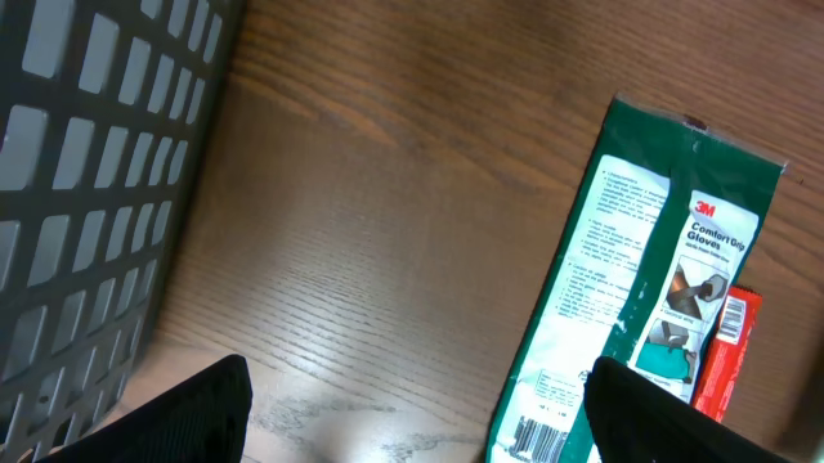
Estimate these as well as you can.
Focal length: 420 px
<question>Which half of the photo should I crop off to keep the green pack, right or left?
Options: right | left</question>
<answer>left</answer>
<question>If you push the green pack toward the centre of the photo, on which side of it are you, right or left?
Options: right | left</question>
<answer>right</answer>
